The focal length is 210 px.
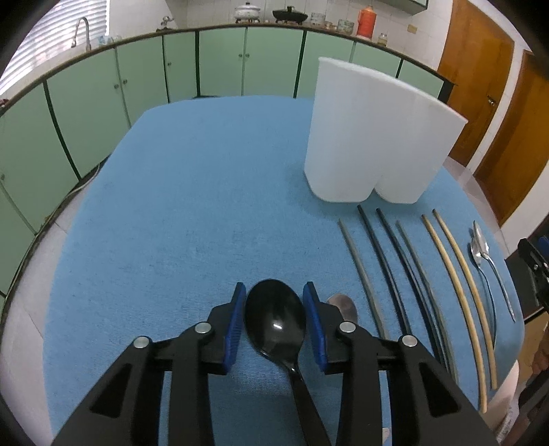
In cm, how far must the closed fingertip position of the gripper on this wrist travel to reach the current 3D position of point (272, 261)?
2.4

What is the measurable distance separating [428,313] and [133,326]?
0.219 meters

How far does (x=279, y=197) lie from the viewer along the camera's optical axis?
0.615 ft

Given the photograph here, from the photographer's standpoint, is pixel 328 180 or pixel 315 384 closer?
pixel 315 384

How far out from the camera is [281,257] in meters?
0.152

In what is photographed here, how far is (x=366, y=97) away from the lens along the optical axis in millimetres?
108

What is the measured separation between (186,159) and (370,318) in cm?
23.4

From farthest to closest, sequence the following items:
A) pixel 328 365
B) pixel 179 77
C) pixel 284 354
1. pixel 179 77
2. pixel 284 354
3. pixel 328 365

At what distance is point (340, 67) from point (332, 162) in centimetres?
7.8

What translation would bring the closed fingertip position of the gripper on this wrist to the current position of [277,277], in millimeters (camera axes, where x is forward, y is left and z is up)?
(11, -2, 5)

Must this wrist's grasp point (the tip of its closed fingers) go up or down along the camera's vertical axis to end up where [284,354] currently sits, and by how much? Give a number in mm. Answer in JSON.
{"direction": "down", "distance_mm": 30}

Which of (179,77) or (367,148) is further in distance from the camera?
(179,77)

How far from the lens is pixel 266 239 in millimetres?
160

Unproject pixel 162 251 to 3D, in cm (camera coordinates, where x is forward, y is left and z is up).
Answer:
(14.4, 8.5, -1.3)

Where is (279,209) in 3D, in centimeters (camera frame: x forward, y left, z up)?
(17.9, -0.4, 2.1)

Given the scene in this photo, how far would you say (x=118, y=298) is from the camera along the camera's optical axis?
4.56 inches

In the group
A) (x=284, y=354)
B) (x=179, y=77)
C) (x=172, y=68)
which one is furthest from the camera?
(x=179, y=77)

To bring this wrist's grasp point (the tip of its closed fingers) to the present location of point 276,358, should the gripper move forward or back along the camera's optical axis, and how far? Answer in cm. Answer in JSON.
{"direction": "back", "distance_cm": 3.0}

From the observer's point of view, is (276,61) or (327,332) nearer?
(327,332)

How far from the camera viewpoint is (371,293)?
0.452ft

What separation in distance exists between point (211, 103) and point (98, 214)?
0.284m

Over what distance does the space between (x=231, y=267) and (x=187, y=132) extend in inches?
8.59

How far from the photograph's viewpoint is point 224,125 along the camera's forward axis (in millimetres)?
269

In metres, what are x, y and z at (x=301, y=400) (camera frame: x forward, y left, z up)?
(0.084, -0.014, -0.086)

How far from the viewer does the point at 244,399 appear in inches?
3.65

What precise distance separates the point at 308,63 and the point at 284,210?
1.630m

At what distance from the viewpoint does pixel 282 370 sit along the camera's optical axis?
0.106m
